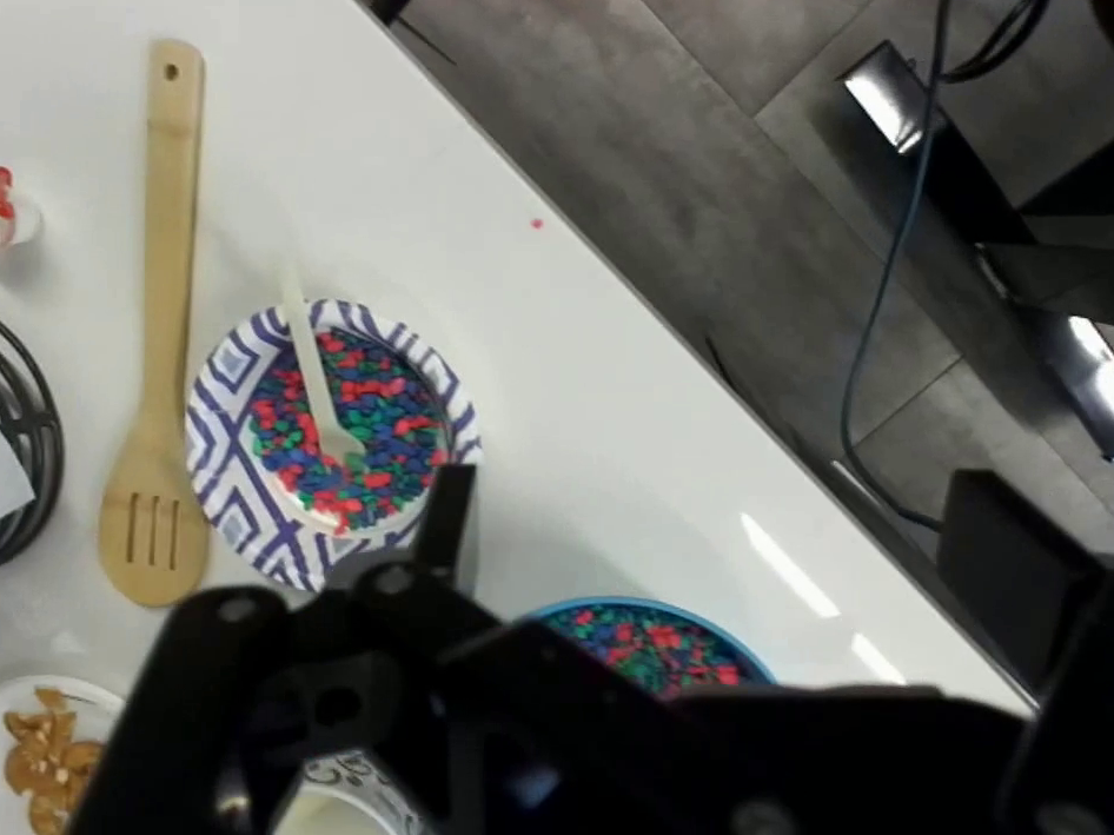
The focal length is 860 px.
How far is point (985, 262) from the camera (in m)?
1.08
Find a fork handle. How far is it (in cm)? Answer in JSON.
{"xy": [177, 67], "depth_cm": 42.7}
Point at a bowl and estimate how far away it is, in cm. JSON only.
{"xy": [291, 538], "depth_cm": 45.7}
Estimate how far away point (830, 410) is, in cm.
128.4
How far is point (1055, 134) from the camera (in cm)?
113.7
